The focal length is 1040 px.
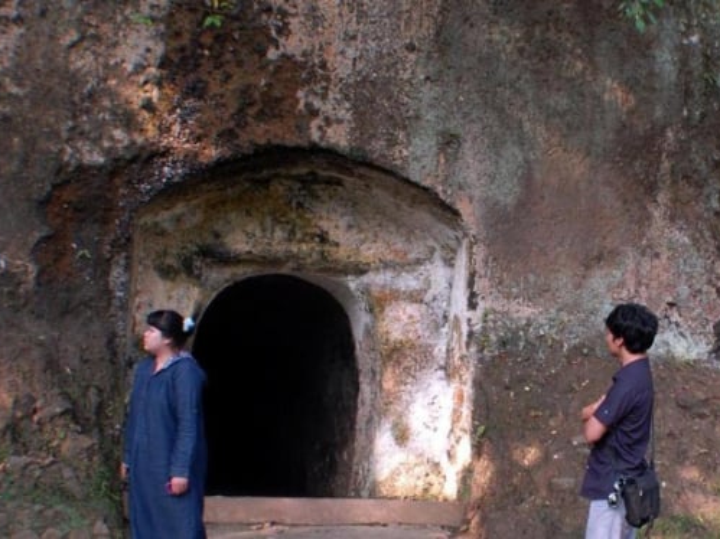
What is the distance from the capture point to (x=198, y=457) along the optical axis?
4.47 m

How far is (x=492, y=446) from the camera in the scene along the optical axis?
19.2 ft

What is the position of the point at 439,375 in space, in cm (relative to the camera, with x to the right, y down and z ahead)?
(49, 65, 644)

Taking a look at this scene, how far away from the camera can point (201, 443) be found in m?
4.51

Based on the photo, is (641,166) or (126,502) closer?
(126,502)

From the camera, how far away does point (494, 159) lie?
6.12 metres

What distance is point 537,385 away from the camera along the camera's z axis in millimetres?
5992

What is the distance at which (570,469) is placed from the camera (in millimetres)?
5683

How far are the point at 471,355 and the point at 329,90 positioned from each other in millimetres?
1738

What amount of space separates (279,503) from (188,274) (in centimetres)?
148

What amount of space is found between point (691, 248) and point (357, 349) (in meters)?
2.29

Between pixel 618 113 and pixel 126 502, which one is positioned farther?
pixel 618 113

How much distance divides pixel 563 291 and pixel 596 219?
49cm

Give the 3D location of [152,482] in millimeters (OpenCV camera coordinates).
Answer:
(-880, 901, 4422)

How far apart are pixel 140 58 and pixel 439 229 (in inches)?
80.2

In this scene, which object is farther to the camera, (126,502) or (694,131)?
(694,131)

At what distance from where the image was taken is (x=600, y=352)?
6135 mm

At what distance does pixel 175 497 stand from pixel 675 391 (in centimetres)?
310

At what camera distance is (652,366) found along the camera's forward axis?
6188 mm

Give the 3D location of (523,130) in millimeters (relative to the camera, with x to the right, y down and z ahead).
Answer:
(964, -823, 6160)

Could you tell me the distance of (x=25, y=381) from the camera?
519 cm
